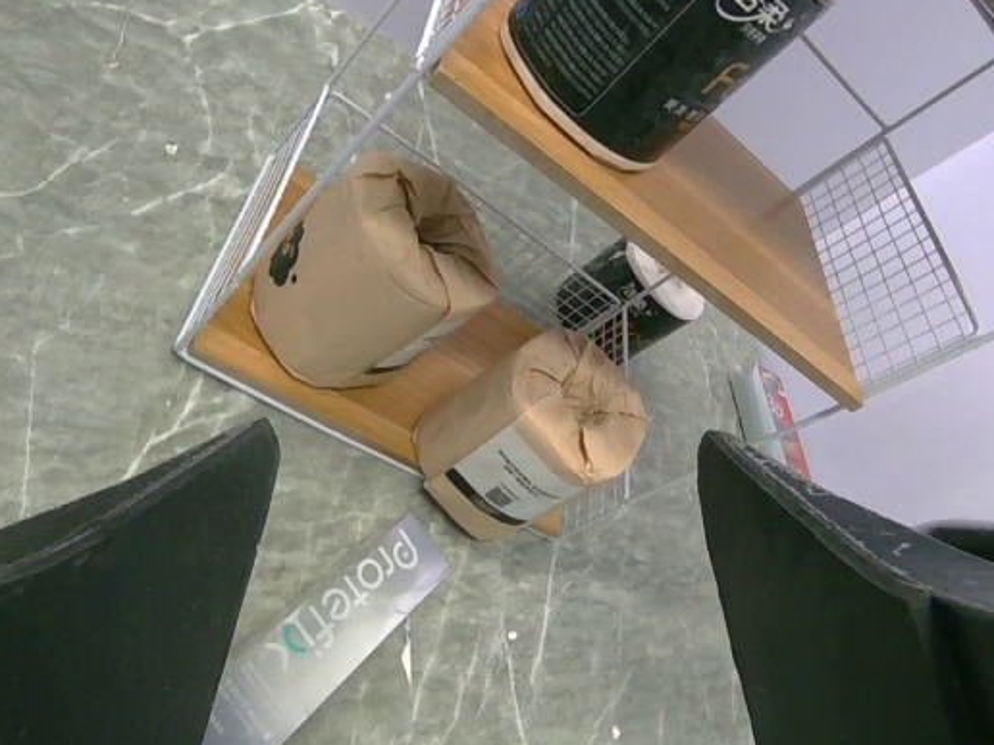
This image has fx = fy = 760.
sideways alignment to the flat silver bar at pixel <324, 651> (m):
left: 0.088
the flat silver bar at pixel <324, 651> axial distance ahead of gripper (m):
0.040
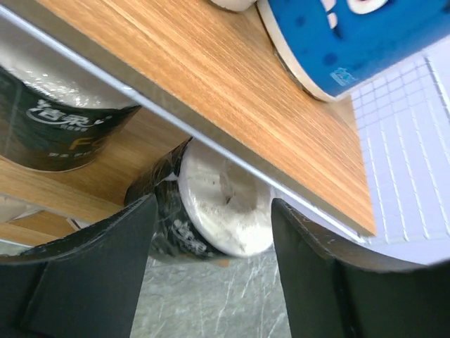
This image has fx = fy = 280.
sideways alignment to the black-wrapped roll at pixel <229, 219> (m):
right: 0.010
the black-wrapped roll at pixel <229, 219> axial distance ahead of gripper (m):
0.014
